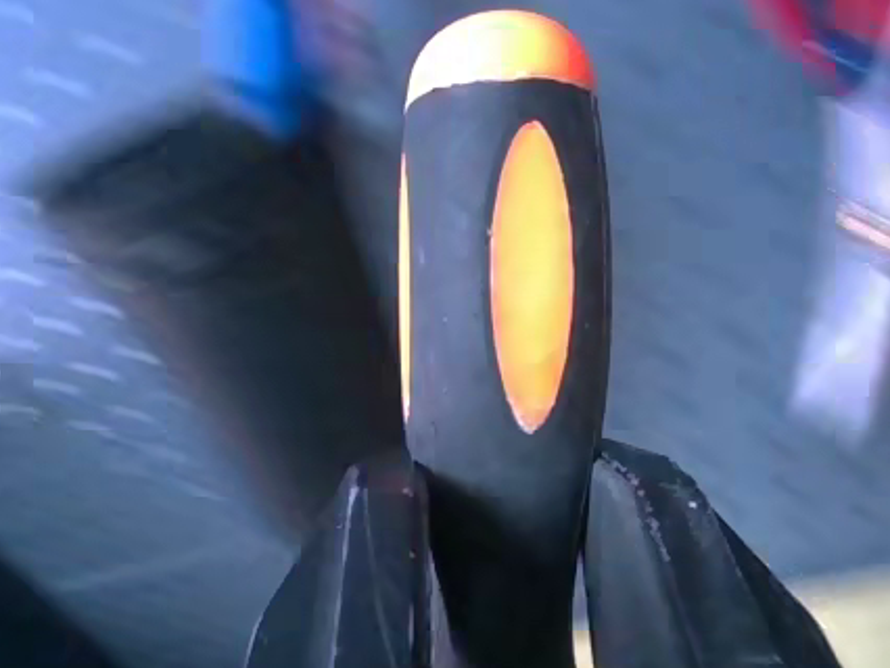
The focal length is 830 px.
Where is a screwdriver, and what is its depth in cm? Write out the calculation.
Pixel: (502, 316)
Endpoints: (408, 444), (596, 444)
Size in the image = 596 − 408 = 188 px
Real size ≈ 2.1 cm
Distance from the camera = focal length × real size ÷ size in the image = 830 × 2.1 ÷ 188 = 9.3 cm
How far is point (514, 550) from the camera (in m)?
0.093
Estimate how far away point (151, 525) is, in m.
0.415
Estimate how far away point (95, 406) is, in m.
0.362
